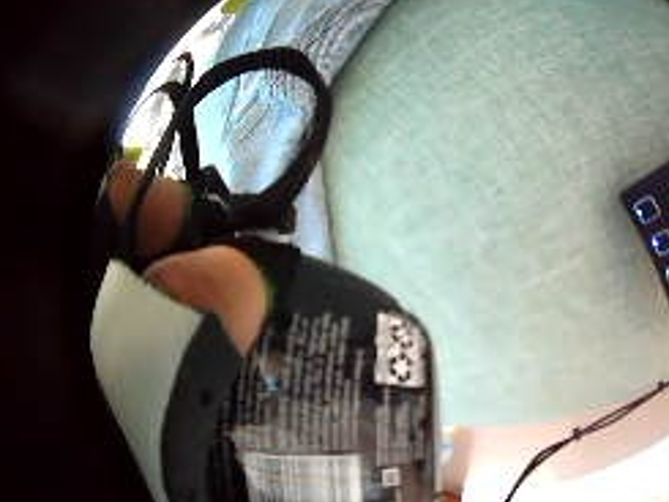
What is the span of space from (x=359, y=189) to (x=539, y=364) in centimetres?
19.3

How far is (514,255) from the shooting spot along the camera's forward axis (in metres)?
0.10

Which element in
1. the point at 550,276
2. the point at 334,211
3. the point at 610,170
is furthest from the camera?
the point at 334,211

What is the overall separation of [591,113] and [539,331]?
14.6cm

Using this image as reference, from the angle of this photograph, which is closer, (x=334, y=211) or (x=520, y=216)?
(x=520, y=216)

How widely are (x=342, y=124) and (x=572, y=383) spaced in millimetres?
279

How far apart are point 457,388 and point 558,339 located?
0.376 feet

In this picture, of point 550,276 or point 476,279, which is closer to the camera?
point 550,276

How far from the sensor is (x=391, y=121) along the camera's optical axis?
122 millimetres

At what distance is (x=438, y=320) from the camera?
5.91 inches

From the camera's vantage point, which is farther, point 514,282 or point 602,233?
point 514,282

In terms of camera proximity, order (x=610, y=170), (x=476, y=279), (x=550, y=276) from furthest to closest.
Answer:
1. (x=476, y=279)
2. (x=550, y=276)
3. (x=610, y=170)

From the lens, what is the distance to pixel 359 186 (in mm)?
154

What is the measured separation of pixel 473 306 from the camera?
0.414ft

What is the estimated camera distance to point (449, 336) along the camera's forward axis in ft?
0.49

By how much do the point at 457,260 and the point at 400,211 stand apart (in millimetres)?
49

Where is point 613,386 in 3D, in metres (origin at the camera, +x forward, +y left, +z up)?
(0.052, -0.218, -0.121)

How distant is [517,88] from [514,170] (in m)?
0.05

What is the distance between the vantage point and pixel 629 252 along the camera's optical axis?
42mm

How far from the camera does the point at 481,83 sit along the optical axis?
3.10 inches

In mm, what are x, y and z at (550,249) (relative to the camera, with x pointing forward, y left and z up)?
(80, -113, 4)

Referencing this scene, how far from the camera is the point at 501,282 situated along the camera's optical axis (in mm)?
108

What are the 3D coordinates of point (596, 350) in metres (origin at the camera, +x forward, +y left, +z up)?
(0.065, -0.175, -0.073)
